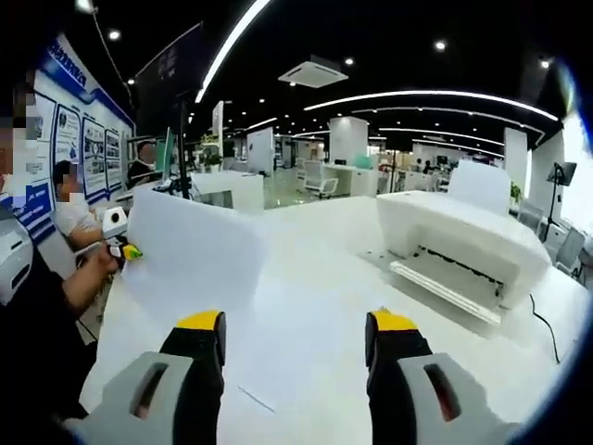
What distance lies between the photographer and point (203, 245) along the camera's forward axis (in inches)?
10.11

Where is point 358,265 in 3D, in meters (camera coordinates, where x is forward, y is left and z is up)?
(0.408, -0.137, -0.087)

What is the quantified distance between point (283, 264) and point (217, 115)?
3719 millimetres

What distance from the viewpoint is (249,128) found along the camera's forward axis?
15.833ft

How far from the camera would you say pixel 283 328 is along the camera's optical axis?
0.249m

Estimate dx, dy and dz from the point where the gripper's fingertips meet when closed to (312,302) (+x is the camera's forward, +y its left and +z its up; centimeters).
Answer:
(17.6, -1.7, -7.1)

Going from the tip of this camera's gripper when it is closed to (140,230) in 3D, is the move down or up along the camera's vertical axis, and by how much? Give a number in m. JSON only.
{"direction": "up", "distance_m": 0.047}

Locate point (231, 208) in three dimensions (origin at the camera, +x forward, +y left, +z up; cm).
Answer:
(210.7, 72.3, 19.9)

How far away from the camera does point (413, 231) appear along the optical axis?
0.361 meters

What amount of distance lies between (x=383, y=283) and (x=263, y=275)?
23.7 cm

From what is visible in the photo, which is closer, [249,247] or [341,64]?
[249,247]

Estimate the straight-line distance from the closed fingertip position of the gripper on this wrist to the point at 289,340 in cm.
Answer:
14.2

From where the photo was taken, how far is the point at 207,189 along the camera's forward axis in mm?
1934

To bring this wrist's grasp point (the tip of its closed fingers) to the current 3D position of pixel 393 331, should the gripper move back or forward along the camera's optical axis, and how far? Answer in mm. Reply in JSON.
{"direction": "back", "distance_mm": 49}

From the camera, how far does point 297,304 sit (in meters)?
0.298

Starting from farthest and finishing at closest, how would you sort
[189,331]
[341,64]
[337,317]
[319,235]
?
[341,64], [319,235], [337,317], [189,331]

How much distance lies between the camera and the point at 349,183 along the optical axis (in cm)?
376.9

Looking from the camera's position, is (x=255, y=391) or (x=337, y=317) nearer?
(x=255, y=391)

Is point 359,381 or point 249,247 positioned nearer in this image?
point 359,381

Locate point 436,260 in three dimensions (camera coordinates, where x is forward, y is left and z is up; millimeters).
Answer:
(362, -328, -82)

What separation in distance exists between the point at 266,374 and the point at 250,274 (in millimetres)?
130

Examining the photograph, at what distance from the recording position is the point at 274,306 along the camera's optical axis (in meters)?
0.293

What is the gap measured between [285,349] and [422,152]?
6442 millimetres

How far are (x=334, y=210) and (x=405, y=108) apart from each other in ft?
17.243

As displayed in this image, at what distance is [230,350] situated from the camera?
0.671 ft

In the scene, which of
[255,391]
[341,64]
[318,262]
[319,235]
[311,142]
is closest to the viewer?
[255,391]

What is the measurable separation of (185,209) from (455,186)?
0.703 m
